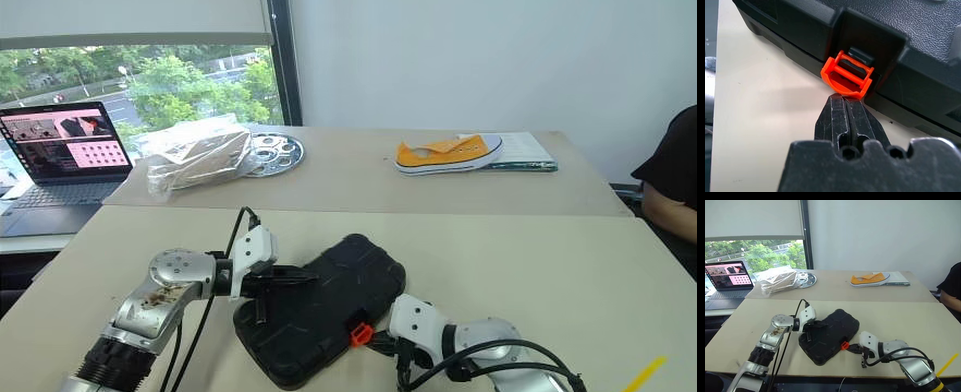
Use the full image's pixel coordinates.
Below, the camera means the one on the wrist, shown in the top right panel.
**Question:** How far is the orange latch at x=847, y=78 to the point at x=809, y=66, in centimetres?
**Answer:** 4.0 cm

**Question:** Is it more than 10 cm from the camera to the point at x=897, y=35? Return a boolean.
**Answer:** False

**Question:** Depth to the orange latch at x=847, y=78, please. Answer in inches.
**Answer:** 3.7 in

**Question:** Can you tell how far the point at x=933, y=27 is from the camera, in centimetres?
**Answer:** 7.9 cm

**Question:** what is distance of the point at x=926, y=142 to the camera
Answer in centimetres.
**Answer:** 5.3 cm

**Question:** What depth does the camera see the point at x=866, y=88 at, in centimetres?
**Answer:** 9.2 cm

